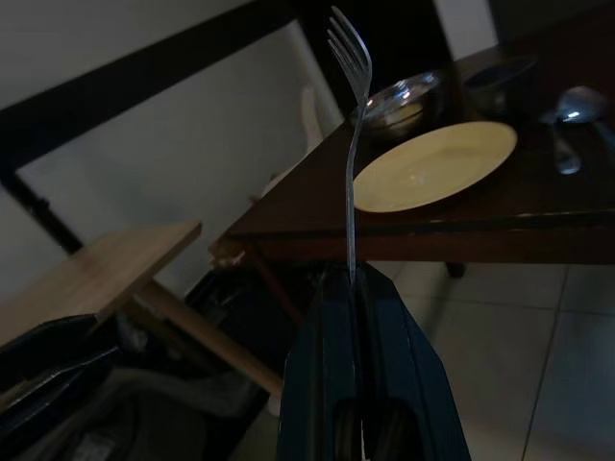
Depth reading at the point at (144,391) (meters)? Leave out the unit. 0.994
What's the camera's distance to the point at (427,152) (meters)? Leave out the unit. 0.559
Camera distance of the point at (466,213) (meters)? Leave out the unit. 0.405
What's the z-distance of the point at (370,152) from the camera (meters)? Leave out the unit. 0.651
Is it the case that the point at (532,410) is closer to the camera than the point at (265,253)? No.
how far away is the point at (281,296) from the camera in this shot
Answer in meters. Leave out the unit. 0.768
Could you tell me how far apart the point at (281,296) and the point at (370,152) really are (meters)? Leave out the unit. 0.326
